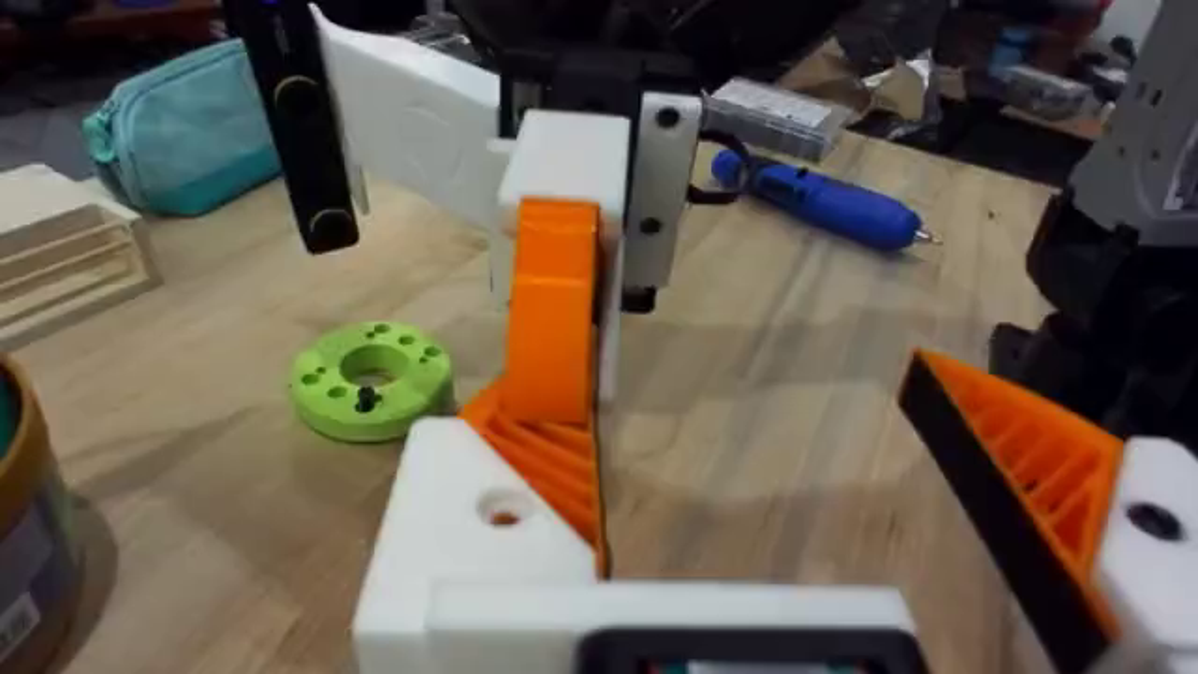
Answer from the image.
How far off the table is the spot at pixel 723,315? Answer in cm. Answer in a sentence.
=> Its height is 0.0 cm.
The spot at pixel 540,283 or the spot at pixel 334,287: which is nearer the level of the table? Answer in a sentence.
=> It's the spot at pixel 334,287.
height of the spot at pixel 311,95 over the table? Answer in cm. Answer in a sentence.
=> Its height is 17.9 cm.
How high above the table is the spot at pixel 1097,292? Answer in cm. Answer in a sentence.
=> Its height is 12.1 cm.
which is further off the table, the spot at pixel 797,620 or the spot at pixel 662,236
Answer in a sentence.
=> It's the spot at pixel 797,620.
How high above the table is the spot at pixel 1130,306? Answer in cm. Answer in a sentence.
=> It's 11.8 cm up.
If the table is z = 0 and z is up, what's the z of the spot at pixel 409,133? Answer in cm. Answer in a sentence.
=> Its height is 17.7 cm.
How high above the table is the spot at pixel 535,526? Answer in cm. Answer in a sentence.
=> It's 21.2 cm up.
